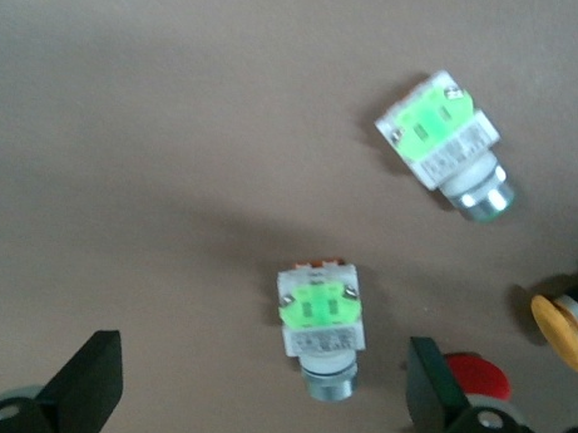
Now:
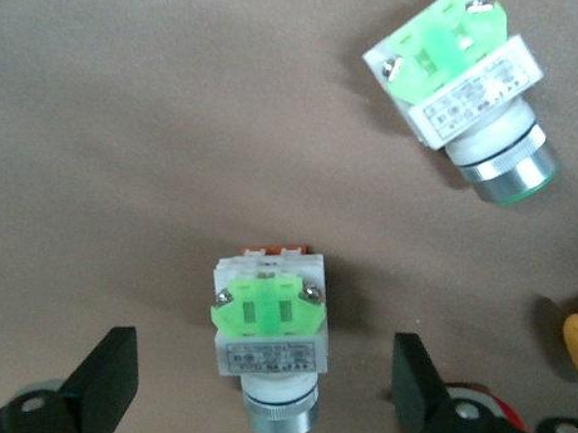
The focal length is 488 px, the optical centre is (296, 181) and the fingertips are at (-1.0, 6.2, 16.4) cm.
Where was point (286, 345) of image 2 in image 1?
[334, 331]
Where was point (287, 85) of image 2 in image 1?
[321, 144]
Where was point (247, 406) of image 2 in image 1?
[305, 377]
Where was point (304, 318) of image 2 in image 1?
[346, 311]
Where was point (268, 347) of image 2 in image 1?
[321, 334]
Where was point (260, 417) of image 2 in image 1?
[315, 384]
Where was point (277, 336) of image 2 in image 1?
[328, 326]
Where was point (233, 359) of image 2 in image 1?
[297, 344]
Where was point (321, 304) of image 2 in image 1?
[357, 300]
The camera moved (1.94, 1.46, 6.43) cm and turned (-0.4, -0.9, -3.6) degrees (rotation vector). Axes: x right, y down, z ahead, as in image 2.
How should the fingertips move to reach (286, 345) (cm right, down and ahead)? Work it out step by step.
Match in image 1: (334, 331)
Lens distortion: small
Without the rotation = (334, 331) rotated by (0.4, 0.9, 3.6) degrees = (332, 330)
Parallax in x = 332 − 286 = 46 px
Pixels from centre = 332 − 296 = 36 px
Depth = (focal length × move right − pixels from centre × move ahead) ÷ parallax = (488 × 1.94 − 36 × 6.43) ÷ 46 = (946.72 − 231.48) ÷ 46 = 715.24 ÷ 46 = 15.5 cm
Right of the camera = (x − centre x) × depth ÷ focal length = (286 − 296) × 15.5 ÷ 488 = -0.3 cm
Down from the camera = (y − centre y) × depth ÷ focal length = (345 − 181) × 15.5 ÷ 488 = 5.2 cm
From the fingertips = (right, down, depth) − fingertips = (-0.3, 5.2, 15.5) − (-1.0, 6.2, 16.4) = (0.7, -1.0, -0.9) cm
Is that point where the fingertips would close? yes
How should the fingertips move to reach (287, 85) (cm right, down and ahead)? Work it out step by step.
Match in image 1: (321, 144)
Lens distortion: small
Without the rotation = (321, 144) rotated by (0.4, 0.9, 3.6) degrees = (331, 142)
Parallax in y = 142 − 85 = 57 px
Pixels from centre = 142 − 181 = -39 px
Depth = (focal length × move down − pixels from centre × move ahead) ÷ parallax = (488 × 1.46 − (-39) × 6.43) ÷ 57 = (712.48 − (-250.77)) ÷ 57 = 963.25 ÷ 57 = 16.9 cm
Right of the camera = (x − centre x) × depth ÷ focal length = (287 − 296) × 16.9 ÷ 488 = -0.3 cm
Down from the camera = (y − centre y) × depth ÷ focal length = (85 − 181) × 16.9 ÷ 488 = -3.3 cm
From the fingertips = (right, down, depth) − fingertips = (-0.3, -3.3, 16.9) − (-1.0, 6.2, 16.4) = (0.7, -9.5, 0.5) cm
Is that point where the fingertips would close? no
